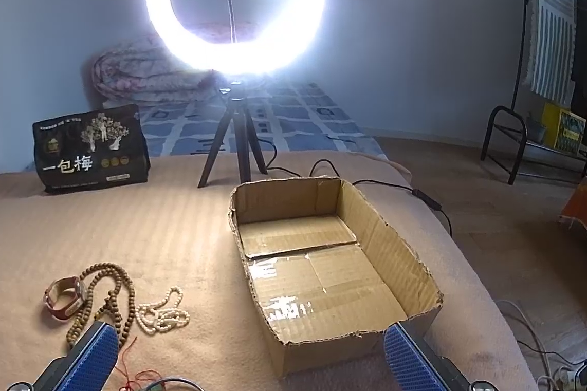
Verify: width of the cardboard box located at 330,274 > 30 centimetres? True or false? -> False
What is the true 3D distance from the cardboard box located at 330,274 to the black snack bag located at 99,148? A rough figure will do. -> 47 centimetres
